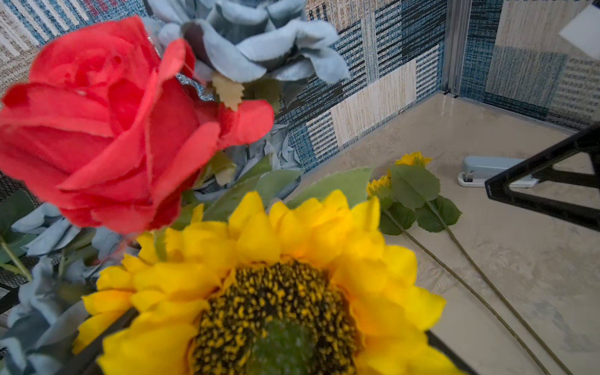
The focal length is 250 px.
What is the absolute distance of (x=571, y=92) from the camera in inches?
21.80

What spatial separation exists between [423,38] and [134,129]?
745 mm

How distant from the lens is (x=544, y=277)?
0.377 meters

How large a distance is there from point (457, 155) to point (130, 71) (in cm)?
60.4

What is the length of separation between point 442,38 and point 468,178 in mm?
380

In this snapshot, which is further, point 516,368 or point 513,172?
point 516,368

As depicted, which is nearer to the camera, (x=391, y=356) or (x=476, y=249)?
(x=391, y=356)

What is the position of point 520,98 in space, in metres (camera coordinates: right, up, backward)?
(0.509, 0.196, -0.630)

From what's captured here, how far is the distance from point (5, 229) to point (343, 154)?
594 mm

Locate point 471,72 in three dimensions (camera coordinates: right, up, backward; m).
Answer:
(0.444, 0.284, -0.696)

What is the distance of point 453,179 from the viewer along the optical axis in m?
0.512

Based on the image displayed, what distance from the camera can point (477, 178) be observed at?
1.600ft

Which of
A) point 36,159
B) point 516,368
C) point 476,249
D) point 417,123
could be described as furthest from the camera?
point 417,123

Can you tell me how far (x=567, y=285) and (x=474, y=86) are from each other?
51.5cm

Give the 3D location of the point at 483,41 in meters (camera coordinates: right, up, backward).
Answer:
(0.430, 0.326, -0.628)

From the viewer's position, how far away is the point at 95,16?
0.326 meters

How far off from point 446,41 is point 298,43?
2.464 feet

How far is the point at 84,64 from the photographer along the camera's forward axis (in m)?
0.071

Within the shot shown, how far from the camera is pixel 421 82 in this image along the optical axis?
0.692 m

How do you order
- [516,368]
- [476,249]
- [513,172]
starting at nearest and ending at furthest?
[513,172], [516,368], [476,249]

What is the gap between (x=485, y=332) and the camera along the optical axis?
1.153ft

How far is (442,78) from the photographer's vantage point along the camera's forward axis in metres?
0.722

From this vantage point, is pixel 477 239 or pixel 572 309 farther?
pixel 477 239
